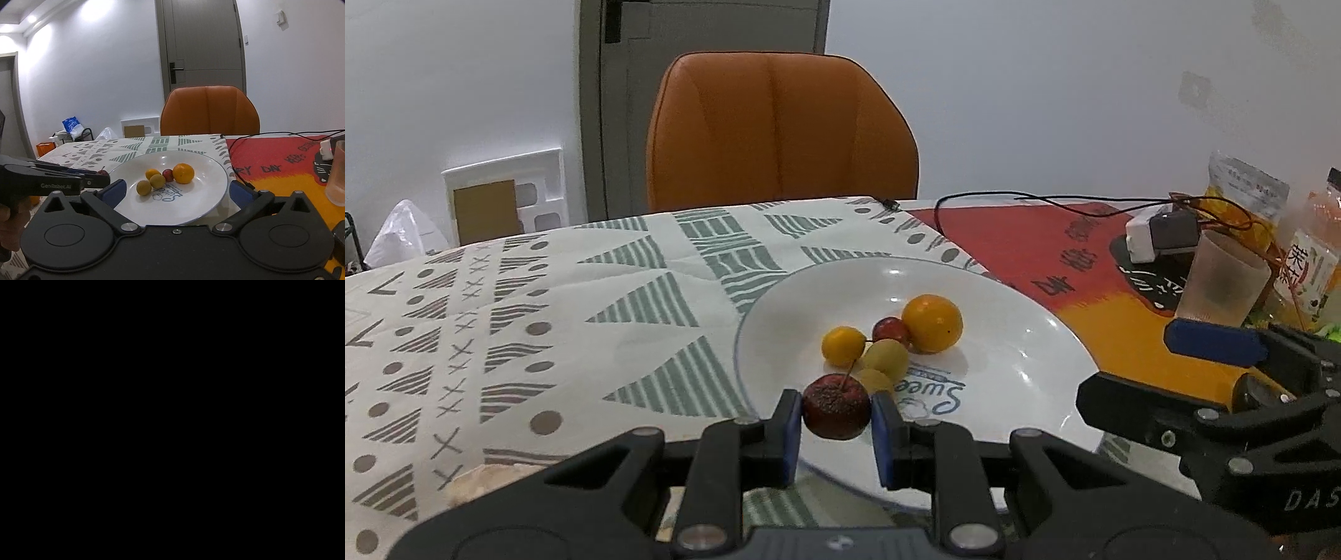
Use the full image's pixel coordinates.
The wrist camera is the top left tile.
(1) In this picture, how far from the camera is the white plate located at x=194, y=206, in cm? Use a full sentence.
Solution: The white plate located at x=194, y=206 appears at a camera distance of 22.5 cm.
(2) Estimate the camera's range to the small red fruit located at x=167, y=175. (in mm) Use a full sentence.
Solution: The small red fruit located at x=167, y=175 is at a depth of 286 mm.
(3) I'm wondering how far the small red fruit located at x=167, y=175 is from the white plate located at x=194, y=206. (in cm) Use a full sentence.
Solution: distance from the white plate located at x=194, y=206 to the small red fruit located at x=167, y=175 is roughly 8.2 cm
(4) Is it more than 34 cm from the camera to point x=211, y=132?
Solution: yes
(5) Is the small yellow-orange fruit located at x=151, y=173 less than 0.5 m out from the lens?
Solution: yes
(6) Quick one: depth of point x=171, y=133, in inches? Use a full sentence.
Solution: Relative to the camera, point x=171, y=133 sits at a depth of 27.9 in.
